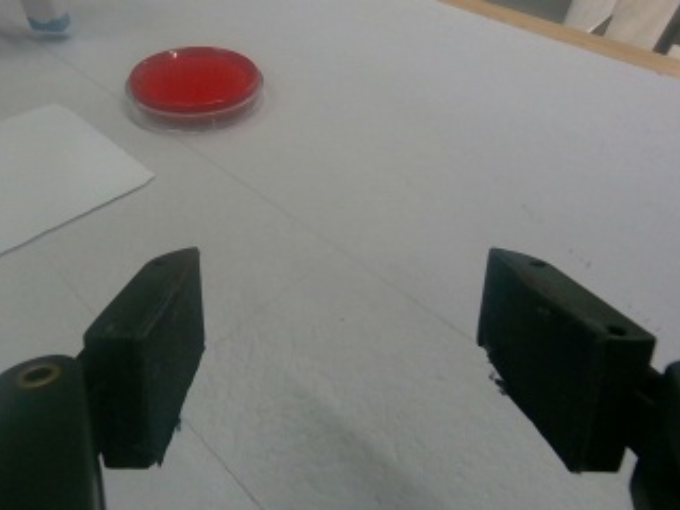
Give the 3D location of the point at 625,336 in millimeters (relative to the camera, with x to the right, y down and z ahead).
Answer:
(41, 12, 70)

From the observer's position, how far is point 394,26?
1.226 ft

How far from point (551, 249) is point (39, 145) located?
259mm

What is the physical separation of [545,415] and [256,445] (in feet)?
0.292

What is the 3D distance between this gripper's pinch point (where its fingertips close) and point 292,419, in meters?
0.059

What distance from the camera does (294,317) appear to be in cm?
17.4

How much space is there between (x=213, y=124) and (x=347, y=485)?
0.199m

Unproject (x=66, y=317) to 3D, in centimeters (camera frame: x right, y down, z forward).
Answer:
(-10.1, 2.3, 16.3)

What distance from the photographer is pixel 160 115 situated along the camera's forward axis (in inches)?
9.64

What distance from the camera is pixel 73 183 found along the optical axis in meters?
0.212

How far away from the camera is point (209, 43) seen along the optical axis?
1.081 ft

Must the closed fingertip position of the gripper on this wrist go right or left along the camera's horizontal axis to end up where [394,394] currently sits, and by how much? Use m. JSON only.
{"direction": "right", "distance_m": 0.019}

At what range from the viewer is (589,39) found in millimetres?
435

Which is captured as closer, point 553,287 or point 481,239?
point 553,287

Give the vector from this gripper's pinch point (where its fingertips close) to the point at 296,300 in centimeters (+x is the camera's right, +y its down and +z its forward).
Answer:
(-1.6, 1.1, 6.7)

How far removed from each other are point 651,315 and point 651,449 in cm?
14.8

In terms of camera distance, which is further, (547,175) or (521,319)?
(547,175)

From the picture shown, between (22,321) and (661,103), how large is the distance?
0.380 m

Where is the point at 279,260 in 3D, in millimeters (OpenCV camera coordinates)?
(-26, 2, 193)

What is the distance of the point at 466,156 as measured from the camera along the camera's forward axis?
25.7 centimetres

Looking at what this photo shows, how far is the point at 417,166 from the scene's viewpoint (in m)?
0.247

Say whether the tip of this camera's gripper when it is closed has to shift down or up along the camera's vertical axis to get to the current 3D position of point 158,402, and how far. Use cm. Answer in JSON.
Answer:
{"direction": "down", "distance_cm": 1.7}

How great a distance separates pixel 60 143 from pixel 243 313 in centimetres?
15.1

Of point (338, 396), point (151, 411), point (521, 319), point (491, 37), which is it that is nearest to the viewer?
point (151, 411)

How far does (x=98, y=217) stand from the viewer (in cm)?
19.9

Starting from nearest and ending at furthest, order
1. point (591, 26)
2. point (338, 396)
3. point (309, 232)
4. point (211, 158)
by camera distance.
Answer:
point (338, 396), point (309, 232), point (211, 158), point (591, 26)

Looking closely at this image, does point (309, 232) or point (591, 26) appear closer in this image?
point (309, 232)
